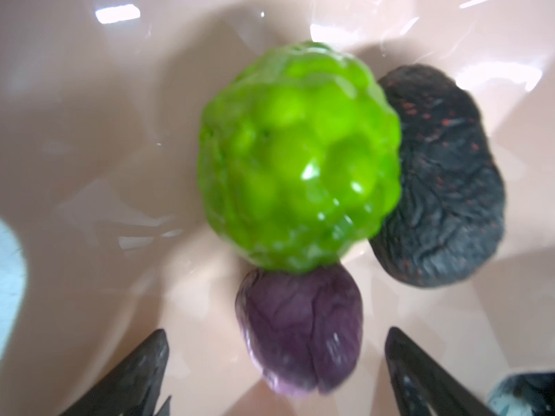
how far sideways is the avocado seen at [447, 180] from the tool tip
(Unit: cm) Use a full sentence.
In the left-right direction, the avocado seen at [447, 180] is displaced from the claw by 6.2 centimetres right.

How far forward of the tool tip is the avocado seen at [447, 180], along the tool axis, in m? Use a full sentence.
The forward offset of the avocado seen at [447, 180] from the gripper's fingertips along the gripper's axis is 0.016 metres.

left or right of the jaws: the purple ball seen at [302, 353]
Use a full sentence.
Relative to the end effector, the purple ball seen at [302, 353] falls on the right.

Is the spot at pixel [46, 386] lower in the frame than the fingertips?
Yes.

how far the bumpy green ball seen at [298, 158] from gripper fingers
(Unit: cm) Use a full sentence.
The gap between the jaw tips and the bumpy green ball seen at [298, 158] is about 7.3 centimetres.

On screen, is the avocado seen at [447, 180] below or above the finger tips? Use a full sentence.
The avocado seen at [447, 180] appears above the finger tips in the photo.

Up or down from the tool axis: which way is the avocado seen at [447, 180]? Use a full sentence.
In the gripper's frame, the vertical direction toward the avocado seen at [447, 180] is up.

